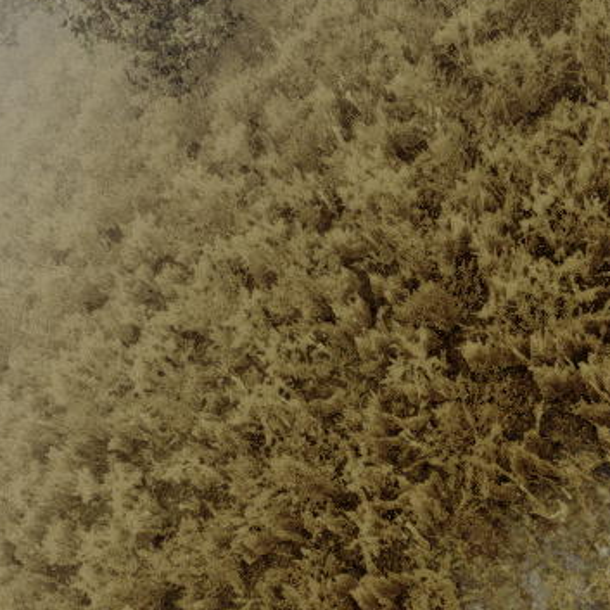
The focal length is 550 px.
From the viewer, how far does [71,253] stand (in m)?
8.03

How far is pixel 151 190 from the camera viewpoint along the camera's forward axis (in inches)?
281

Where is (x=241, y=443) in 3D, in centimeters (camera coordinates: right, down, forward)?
(-58, 125, 477)

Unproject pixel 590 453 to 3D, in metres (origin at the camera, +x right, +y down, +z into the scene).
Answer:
(1.66, 0.89, 3.23)

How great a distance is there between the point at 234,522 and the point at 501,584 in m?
1.80

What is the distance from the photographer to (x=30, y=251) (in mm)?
8754

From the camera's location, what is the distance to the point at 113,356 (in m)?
6.11

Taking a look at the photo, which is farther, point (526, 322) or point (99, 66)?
point (99, 66)

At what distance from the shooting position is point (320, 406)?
4.42 metres

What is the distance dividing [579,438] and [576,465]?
0.19 metres

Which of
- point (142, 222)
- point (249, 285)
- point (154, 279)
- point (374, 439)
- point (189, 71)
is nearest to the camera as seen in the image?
point (374, 439)

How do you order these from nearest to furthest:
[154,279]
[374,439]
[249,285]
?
[374,439] < [249,285] < [154,279]

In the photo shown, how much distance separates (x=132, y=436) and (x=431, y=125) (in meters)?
4.06

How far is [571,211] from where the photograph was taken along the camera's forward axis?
157 inches

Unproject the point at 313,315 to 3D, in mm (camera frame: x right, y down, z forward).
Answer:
(63, 122, 4840)

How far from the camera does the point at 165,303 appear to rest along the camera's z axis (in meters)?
6.56

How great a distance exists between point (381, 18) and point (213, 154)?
2.39 m

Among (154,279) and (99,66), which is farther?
(99,66)

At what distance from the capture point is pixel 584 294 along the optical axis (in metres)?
3.50

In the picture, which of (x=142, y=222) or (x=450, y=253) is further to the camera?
(x=142, y=222)

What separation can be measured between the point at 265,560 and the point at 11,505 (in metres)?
3.17

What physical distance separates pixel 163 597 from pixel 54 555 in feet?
3.93

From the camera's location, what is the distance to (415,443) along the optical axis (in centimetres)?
367
